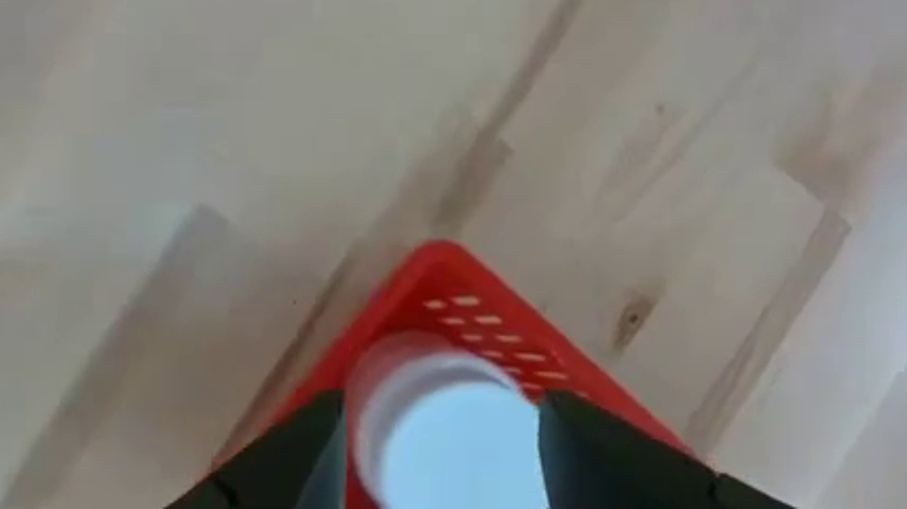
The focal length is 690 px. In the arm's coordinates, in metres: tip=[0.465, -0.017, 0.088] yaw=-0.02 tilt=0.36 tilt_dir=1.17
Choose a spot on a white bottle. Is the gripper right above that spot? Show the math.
White bottle: at (447, 417)
Spot straight below the gripper: (389, 360)
Error right in the image ≈ 0.006 m
Error up in the image ≈ -0.007 m
Image right, in the arm's axes = (cos(yaw), sin(yaw)) = (cos(-0.02), sin(-0.02)) = (1.000, -0.020)
Image up, in the arm's axes = (-sin(yaw), cos(yaw)) = (0.020, 1.000)
Move = error right × image right + error up × image up = 0.006 × (1.000, -0.020) + (-0.007) × (0.020, 1.000) = (0.006, -0.007) m
Target = tip + move = (0.465, -0.017) + (0.006, -0.007) = (0.471, -0.024) m
Distance to move = √(0.006² + (-0.007)²) = 0.009 m
Lined up (within 0.02 m)? 0.009 < 0.02, so yes
